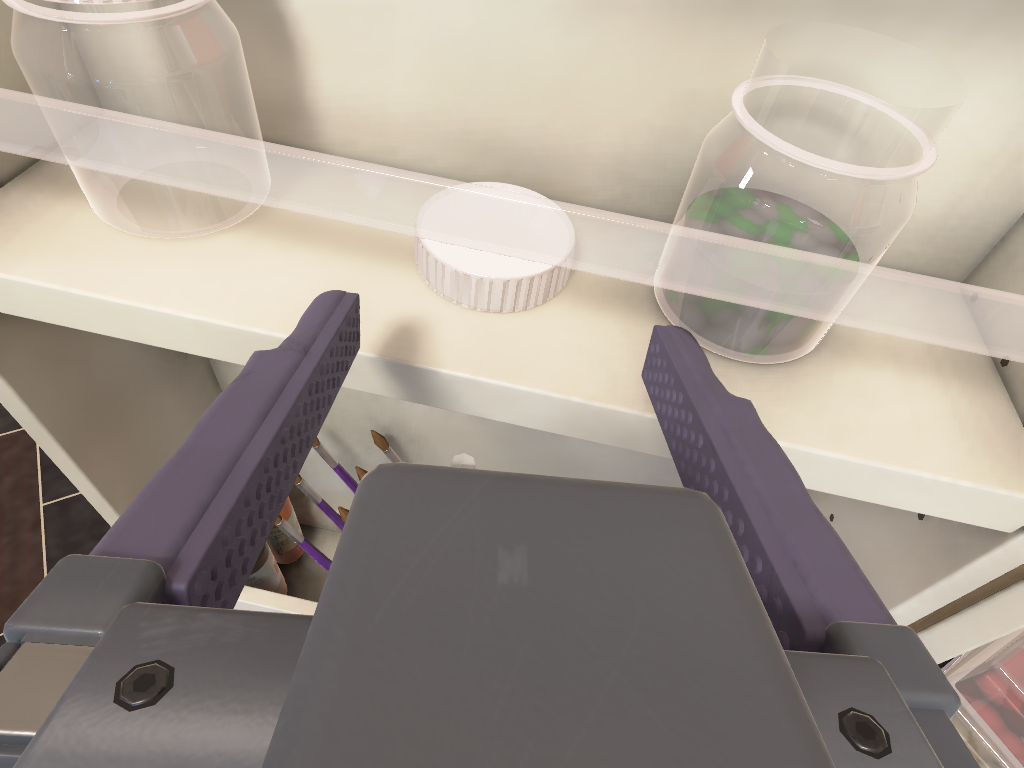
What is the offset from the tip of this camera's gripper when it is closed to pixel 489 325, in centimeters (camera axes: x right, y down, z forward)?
(-0.6, -0.7, 4.7)

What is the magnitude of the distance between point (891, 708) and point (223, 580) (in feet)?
0.277

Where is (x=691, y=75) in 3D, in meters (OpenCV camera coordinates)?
(0.066, -0.114, 0.220)

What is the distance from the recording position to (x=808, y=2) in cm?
19.7

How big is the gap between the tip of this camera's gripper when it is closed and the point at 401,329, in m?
0.056

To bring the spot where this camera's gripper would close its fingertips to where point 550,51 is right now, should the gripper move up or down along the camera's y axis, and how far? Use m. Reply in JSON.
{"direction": "up", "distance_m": 0.111}

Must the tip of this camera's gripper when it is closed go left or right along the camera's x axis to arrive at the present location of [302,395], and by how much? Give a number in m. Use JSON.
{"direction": "left", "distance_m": 0.040}

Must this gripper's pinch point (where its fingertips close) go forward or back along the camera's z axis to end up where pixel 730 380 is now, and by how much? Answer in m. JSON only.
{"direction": "forward", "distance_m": 0.042}

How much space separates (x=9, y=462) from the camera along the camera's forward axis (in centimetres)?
162.5

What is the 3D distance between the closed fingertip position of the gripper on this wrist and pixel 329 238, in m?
0.108

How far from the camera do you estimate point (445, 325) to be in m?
0.213

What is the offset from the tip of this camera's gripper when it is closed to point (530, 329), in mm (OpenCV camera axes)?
(8, -6, 48)

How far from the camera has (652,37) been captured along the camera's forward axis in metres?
0.213

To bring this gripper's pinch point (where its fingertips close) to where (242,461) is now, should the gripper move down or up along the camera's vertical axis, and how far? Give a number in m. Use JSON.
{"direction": "down", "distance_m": 0.026}

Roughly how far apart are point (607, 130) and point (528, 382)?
0.115 metres

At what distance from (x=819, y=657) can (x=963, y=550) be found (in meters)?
0.218

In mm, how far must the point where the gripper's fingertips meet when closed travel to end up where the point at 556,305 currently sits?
63

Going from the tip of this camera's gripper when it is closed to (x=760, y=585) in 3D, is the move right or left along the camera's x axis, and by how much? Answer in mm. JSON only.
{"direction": "right", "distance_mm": 41}

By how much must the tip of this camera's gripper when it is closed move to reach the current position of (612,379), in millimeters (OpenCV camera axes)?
(36, 12, 37)

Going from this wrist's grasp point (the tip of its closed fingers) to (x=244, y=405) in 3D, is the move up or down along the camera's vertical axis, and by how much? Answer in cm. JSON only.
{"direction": "down", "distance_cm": 1.8}
